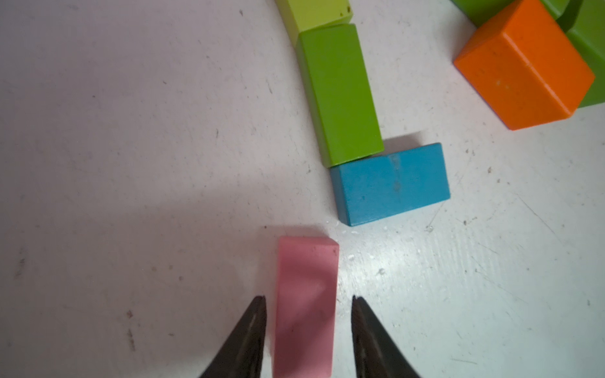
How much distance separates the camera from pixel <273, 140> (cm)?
11.2 cm
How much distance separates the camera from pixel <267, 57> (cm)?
11.1 cm
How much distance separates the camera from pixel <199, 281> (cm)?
10.8 cm
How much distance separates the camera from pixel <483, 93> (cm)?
13.1 cm
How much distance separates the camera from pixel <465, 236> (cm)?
13.3 cm
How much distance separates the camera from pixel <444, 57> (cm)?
12.8 cm
